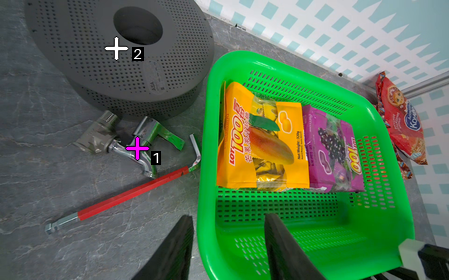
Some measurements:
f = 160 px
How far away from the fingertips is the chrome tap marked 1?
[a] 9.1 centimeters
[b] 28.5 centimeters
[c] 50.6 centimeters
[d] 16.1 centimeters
d
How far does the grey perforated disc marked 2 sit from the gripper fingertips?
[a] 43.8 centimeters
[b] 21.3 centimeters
b
